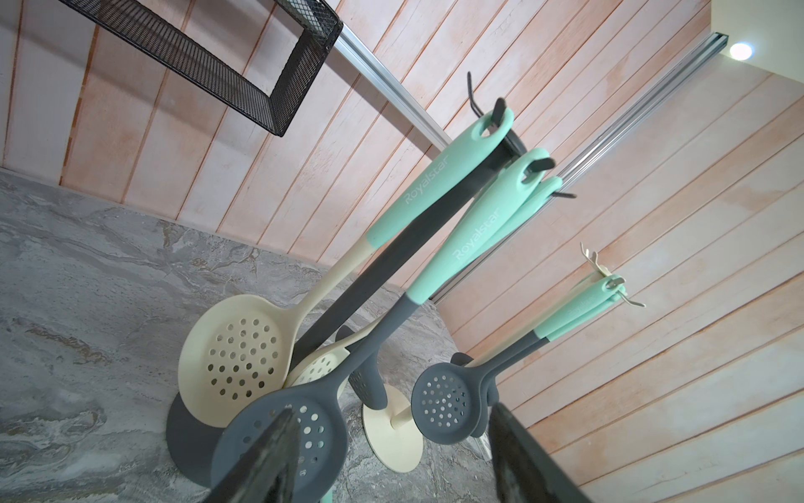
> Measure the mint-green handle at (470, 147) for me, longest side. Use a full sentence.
In the real world, the longest dimension of the mint-green handle at (470, 147) is about 114 mm.
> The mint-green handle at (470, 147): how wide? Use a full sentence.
The mint-green handle at (470, 147) has a width of 18 mm.
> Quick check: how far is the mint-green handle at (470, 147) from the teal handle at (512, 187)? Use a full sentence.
As the crow flies, the mint-green handle at (470, 147) to the teal handle at (512, 187) is 30 mm.
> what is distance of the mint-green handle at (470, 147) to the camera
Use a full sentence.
The mint-green handle at (470, 147) has a depth from the camera of 153 mm.
